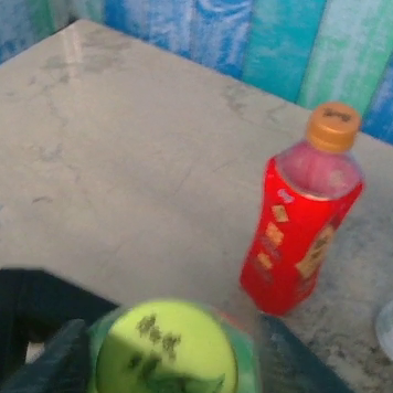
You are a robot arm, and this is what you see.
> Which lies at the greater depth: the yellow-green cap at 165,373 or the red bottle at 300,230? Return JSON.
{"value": "red bottle"}
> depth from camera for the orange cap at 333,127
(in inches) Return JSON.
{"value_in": 10.4}
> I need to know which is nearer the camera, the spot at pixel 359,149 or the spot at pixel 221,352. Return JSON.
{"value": "spot at pixel 221,352"}
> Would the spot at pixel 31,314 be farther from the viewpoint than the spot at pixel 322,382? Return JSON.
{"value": true}
